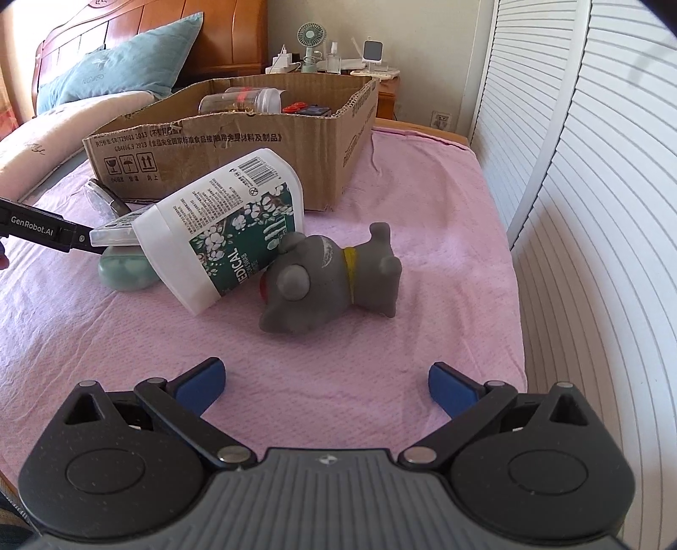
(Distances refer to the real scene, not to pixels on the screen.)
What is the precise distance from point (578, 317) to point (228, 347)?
41.4 centimetres

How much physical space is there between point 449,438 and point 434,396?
0.077 meters

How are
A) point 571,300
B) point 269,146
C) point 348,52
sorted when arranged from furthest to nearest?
point 348,52 → point 571,300 → point 269,146

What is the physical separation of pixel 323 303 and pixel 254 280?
6.2 cm

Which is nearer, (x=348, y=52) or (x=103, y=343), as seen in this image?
(x=103, y=343)

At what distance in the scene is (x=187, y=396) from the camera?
0.096 m

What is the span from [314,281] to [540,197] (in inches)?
20.87

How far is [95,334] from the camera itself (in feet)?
0.521

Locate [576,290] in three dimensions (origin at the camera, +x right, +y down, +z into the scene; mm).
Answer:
(339, 0, 331)

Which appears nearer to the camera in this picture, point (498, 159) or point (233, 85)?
point (233, 85)

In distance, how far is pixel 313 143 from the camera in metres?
0.186

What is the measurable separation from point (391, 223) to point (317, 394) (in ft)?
0.472

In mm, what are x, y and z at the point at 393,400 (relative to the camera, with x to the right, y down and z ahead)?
(31, 52, 139)

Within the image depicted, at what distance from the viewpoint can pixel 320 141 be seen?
184 millimetres

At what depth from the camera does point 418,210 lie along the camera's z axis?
24.4 cm

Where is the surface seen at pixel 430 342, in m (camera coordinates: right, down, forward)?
(0.054, 0.027, 0.159)

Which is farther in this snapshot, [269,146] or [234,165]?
[269,146]

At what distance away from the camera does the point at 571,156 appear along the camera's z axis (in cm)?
34.8

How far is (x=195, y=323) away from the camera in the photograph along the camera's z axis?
168 millimetres

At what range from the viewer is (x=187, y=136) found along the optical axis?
0.196 metres

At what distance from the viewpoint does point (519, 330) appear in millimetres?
168

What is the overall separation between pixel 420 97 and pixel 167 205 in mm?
1289

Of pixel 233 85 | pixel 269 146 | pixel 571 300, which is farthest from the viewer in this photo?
pixel 233 85
